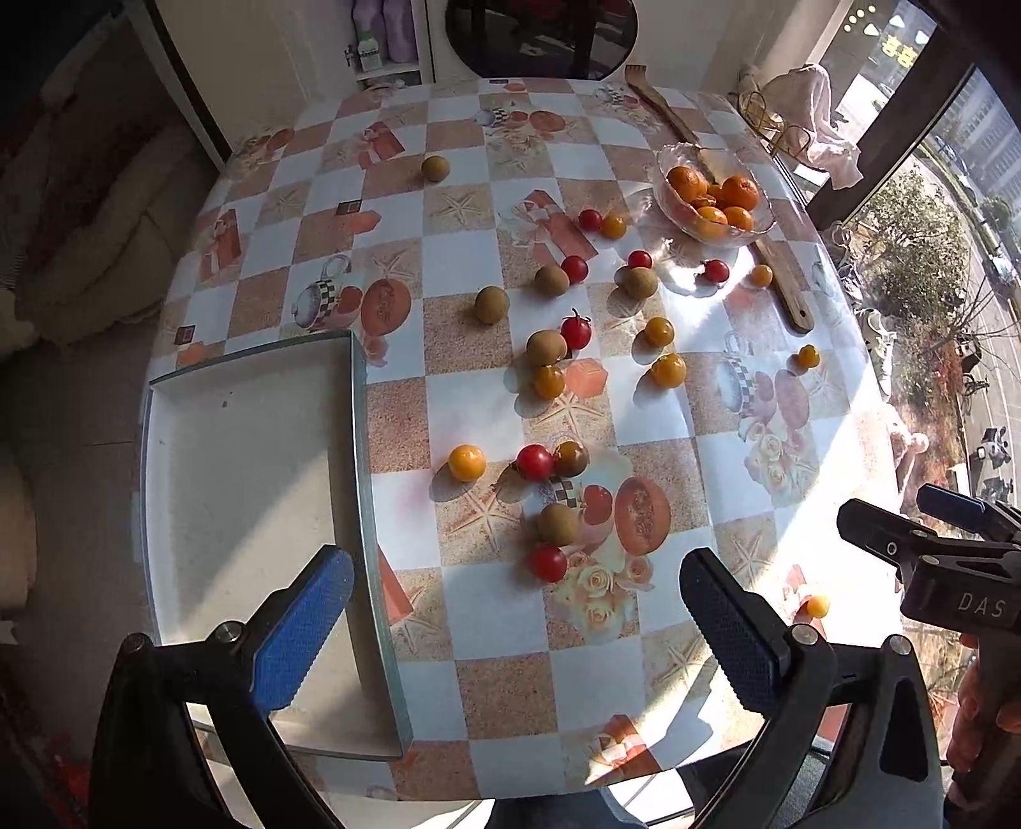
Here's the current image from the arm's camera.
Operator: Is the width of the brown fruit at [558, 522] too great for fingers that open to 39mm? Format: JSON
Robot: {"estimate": false}
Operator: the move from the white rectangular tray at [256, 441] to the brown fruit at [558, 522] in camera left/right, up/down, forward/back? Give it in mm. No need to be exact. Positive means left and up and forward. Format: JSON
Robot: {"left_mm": -223, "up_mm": -48, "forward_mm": -22}
